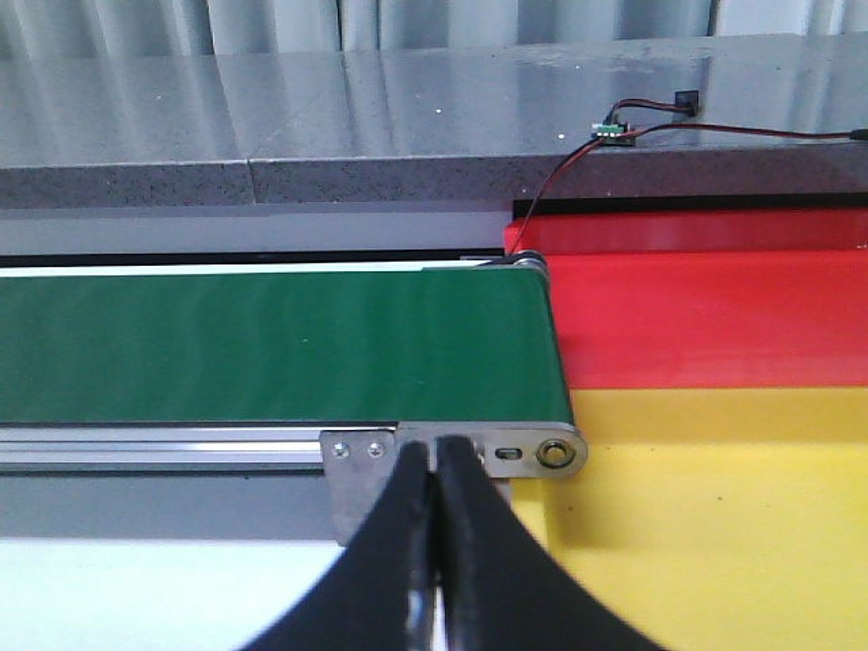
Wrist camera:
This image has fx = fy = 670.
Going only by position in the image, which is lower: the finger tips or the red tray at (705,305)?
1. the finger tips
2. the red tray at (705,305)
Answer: 1. the finger tips
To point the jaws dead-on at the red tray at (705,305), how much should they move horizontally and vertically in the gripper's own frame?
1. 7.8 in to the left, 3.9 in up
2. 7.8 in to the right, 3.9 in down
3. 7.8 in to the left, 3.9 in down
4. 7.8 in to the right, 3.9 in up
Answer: 2. 7.8 in to the right, 3.9 in down
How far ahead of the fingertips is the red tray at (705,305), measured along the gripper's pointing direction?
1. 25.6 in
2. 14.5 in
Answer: 2. 14.5 in
